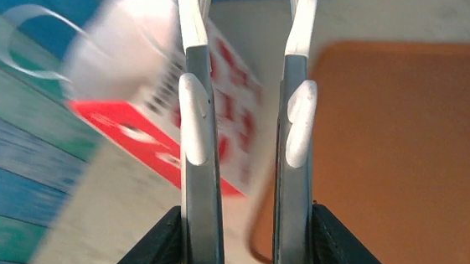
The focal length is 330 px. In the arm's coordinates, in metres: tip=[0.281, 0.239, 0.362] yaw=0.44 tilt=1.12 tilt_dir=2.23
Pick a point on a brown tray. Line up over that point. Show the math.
Brown tray: at (409, 112)
Going straight down, the gripper lands at: (248, 222)
Offset right in the picture ≈ 0.088 m
Offset up in the picture ≈ 0.227 m
Picture right, in the arm's axes = (cos(yaw), sin(yaw)) = (cos(0.44), sin(0.44)) = (0.905, 0.426)
Picture up, in the arm's axes = (-sin(yaw), cos(yaw)) = (-0.426, 0.905)
Move = offset right * picture right + offset up * picture up = 0.088 * (0.905, 0.426) + 0.227 * (-0.426, 0.905) = (-0.017, 0.243) m
Goal = tip + move = (0.281, 0.239) + (-0.017, 0.243) = (0.264, 0.482) m
Distance to move = sqrt((-0.017)^2 + 0.243^2) = 0.244 m
Already lined up (within 0.02 m)? 0.244 >= 0.02, so no
